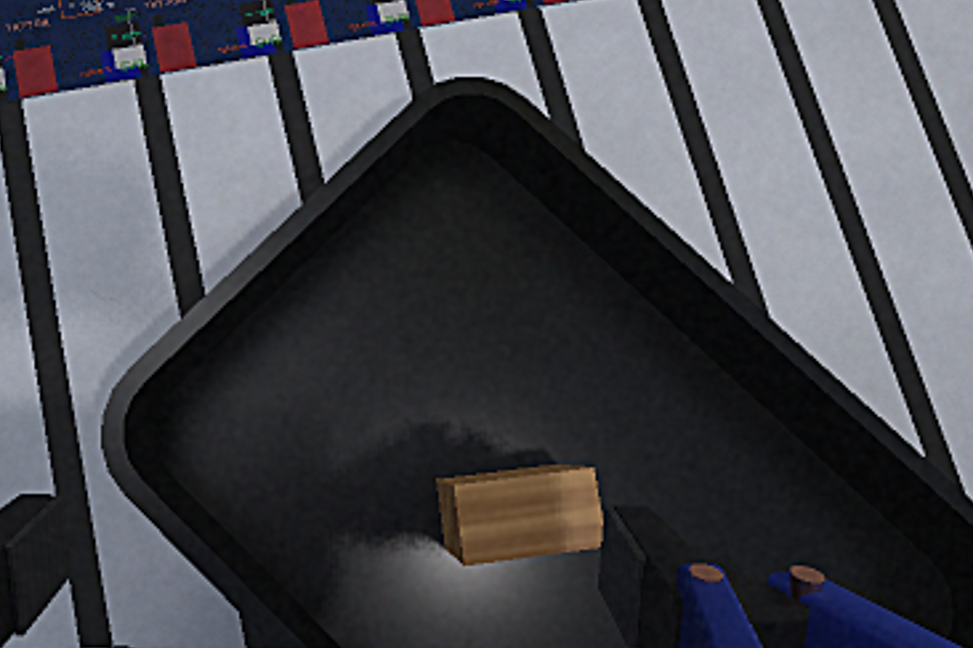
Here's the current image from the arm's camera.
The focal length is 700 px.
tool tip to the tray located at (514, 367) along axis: 11.0 cm
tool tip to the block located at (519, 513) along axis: 6.2 cm
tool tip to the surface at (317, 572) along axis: 8.0 cm
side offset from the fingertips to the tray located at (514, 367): Right by 5.3 cm
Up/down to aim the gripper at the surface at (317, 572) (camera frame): Down
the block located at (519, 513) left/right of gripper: Right
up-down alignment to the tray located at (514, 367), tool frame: Up by 0.3 cm
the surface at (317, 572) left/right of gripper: Left
